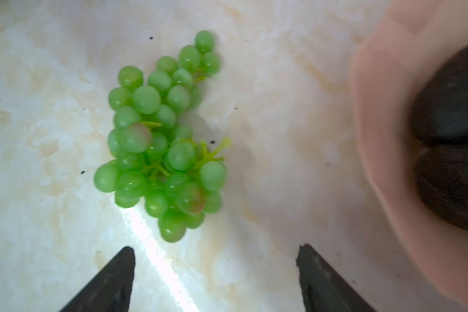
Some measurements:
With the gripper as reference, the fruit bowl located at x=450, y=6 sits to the right.
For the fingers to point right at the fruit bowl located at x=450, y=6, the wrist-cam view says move up.
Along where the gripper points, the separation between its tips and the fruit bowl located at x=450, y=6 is 112 mm.
